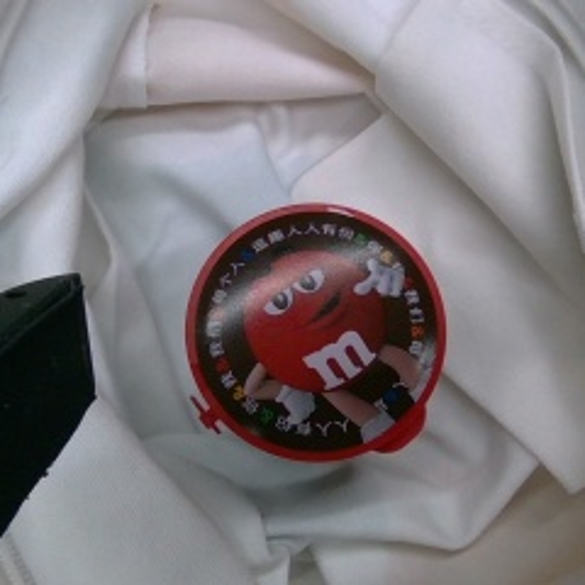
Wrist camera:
<question>If the robot kept only the left half of the image, would the part of the white tote bag seen at (67, 135) still be visible?</question>
<answer>yes</answer>
<question>In an unaltered print of this photo, which half, left or right, should you tell a friend to check for the part of the white tote bag seen at (67, 135)?</question>
<answer>left</answer>
